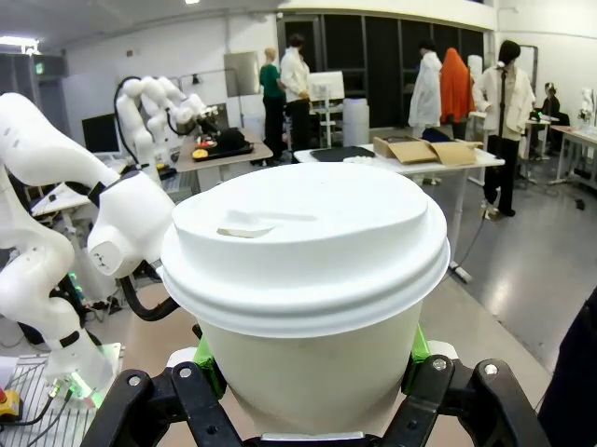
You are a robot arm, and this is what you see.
Question: Could you tell me how far apart the point at x=564, y=327 and the point at x=478, y=264 really are?
A: 1.9 m B: 0.9 m
Answer: B

Question: Length of the straight line joining the point at x=94, y=196 and the point at x=94, y=84?
A: 2.7 m B: 5.8 m
Answer: B

Question: Pick the farther one: the point at x=76, y=35 or the point at x=173, y=155.
A: the point at x=173, y=155 B: the point at x=76, y=35
Answer: B

